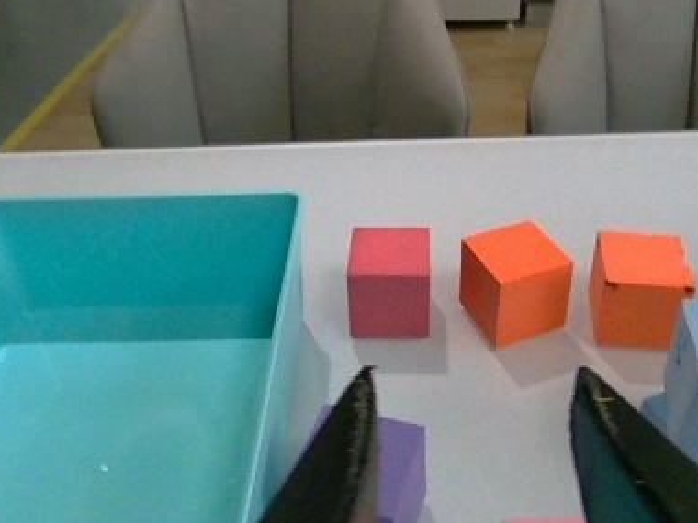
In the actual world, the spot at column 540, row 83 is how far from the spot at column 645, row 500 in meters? 0.877 m.
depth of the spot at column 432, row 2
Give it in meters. 0.918 m.
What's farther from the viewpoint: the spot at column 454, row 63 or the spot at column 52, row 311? The spot at column 454, row 63.
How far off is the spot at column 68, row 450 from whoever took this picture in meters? 0.481 m.
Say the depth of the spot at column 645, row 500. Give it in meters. 0.075 m.
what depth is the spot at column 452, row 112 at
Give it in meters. 0.877 m.
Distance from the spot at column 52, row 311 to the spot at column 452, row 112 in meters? 0.510 m.
